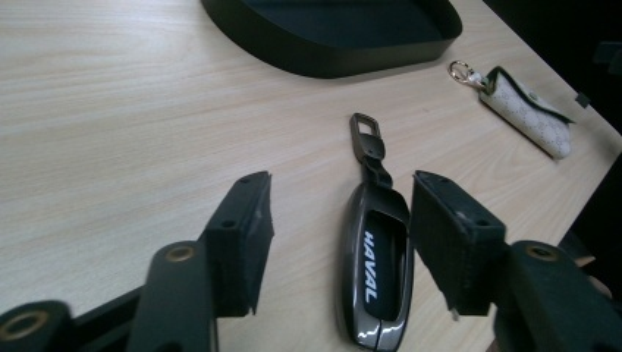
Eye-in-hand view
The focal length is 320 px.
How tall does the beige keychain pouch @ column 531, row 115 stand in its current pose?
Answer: ~1.1 inches
